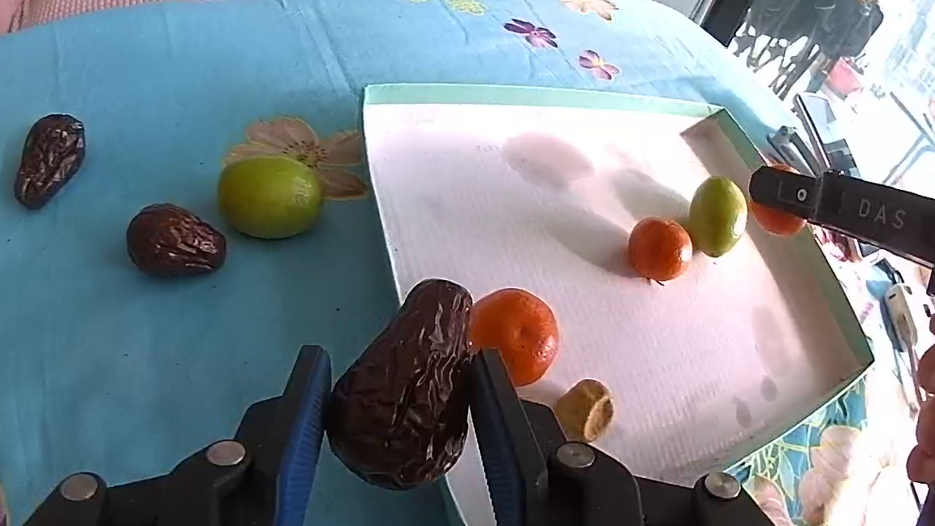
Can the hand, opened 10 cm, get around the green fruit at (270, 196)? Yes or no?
Yes
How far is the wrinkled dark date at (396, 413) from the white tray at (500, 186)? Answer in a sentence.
I'd say 18.8 cm.
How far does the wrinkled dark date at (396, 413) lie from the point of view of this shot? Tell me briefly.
10.5 cm, roughly.
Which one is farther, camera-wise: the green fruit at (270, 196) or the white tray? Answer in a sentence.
It would be the white tray.
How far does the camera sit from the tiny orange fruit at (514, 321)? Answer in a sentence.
It's 18.3 cm away.
